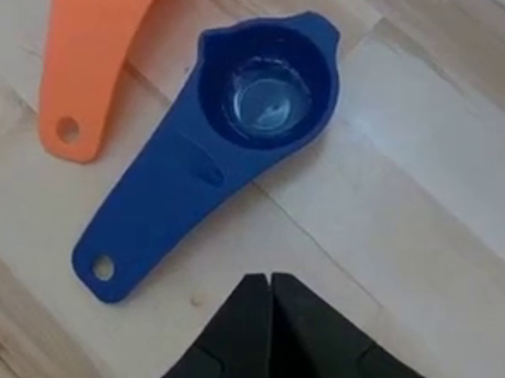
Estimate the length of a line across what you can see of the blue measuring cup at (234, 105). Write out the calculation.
True size ≈ 12.2 cm
Edge pixels: (83, 233), (331, 24)
Apparent size = √((331 - 83)² + (233 - 24)²) = 324 px
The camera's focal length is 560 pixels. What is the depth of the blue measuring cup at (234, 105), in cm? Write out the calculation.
Depth = focal length × true size / apparent size = 560 × 12.2 / 324 = 21.1 cm
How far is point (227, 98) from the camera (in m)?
0.222
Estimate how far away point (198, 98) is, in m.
0.208
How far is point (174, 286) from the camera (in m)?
0.217
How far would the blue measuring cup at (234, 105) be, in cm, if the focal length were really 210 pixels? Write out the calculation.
Depth = focal length × true size / apparent size = 210 × 12.2 / 324 = 7.9 cm
